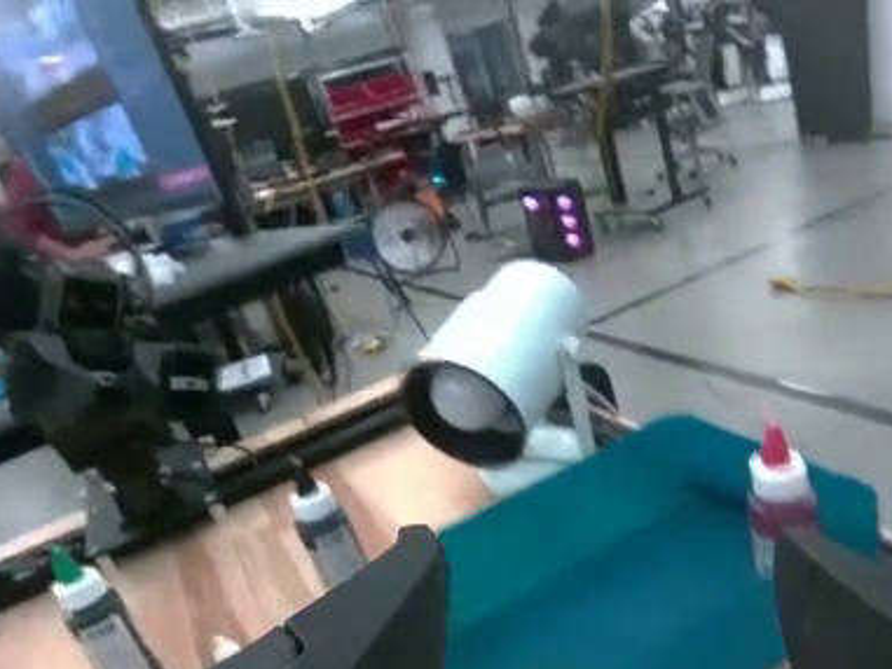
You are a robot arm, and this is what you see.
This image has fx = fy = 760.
Which would be closer to the fingertips, the pink-topped bottle or the blue tray at (614, 616)?
The pink-topped bottle

